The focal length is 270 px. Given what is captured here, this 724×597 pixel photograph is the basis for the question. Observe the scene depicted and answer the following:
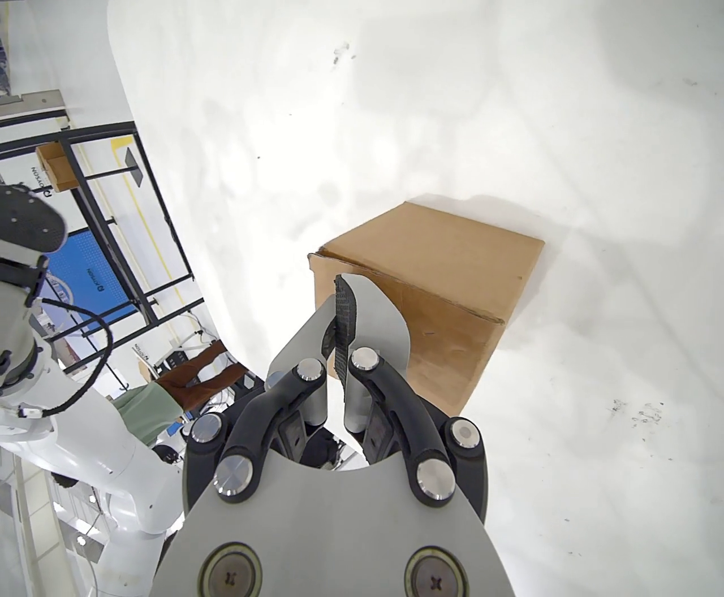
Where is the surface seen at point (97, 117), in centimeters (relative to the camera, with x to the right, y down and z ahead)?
(-212.1, -147.9, 215.3)

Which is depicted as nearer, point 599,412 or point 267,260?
point 599,412

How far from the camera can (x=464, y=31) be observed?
11.1 cm

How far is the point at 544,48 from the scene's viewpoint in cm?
9.7

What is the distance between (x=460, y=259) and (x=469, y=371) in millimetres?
48

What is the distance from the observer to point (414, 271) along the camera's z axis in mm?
113

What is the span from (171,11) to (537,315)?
0.384 metres

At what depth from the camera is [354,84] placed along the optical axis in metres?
0.155

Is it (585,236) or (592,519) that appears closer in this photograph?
(585,236)

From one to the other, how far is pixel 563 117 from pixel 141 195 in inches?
114.17

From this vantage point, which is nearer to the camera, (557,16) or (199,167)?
(557,16)

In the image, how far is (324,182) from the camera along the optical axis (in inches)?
8.12

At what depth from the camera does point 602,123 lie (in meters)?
0.097

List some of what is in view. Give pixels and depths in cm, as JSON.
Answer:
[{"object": "carton", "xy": [452, 267], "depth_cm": 11.5}]

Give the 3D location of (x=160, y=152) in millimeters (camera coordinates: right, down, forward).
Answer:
(-253, -187, 356)

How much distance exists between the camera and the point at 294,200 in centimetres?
23.8

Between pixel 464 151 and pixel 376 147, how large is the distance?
2.14 inches

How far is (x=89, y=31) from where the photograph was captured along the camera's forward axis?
5.360 feet
